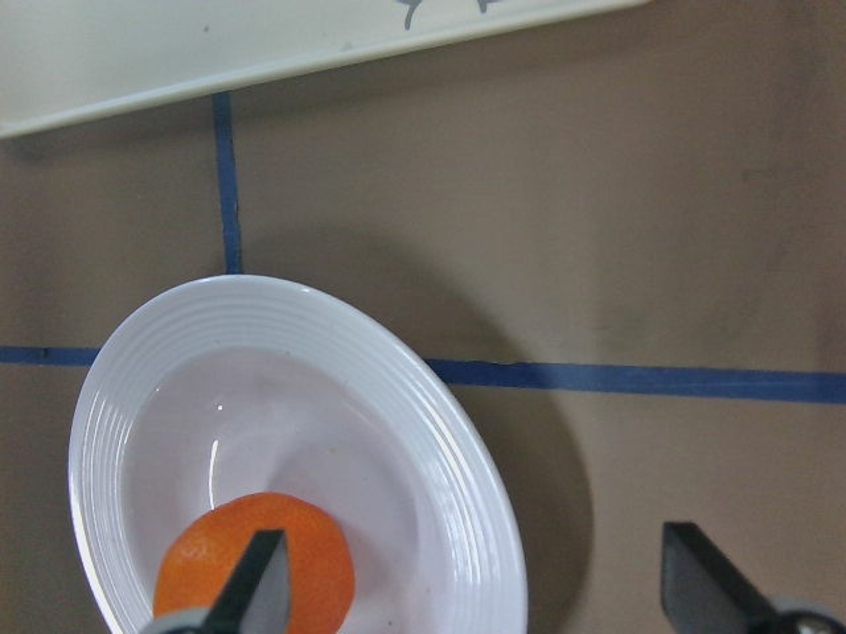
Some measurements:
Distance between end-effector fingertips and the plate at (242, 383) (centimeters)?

14.0

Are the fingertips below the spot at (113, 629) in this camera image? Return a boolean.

false

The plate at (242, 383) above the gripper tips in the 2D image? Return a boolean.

true

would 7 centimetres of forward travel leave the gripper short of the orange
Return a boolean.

false

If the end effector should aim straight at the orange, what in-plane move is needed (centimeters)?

left by 9.4 and down by 3.9

